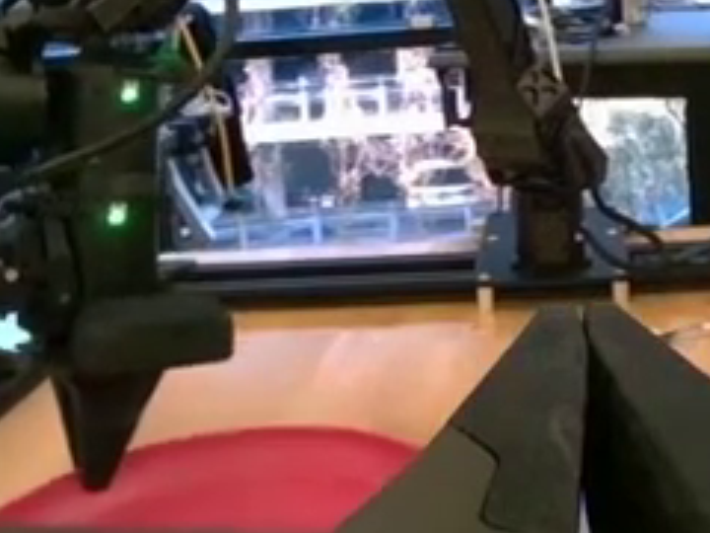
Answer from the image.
**Tell me the distance between the camera and point x=531, y=368.**
0.085 meters

**From where the camera sits, does point x=297, y=407 lie nearer than point x=294, y=69? Return a boolean.**
true

**Tell me the distance between point x=276, y=99 and point x=531, y=368.**
3.095 meters

**Estimate the distance from the camera to point x=276, y=99.**
3.119 meters

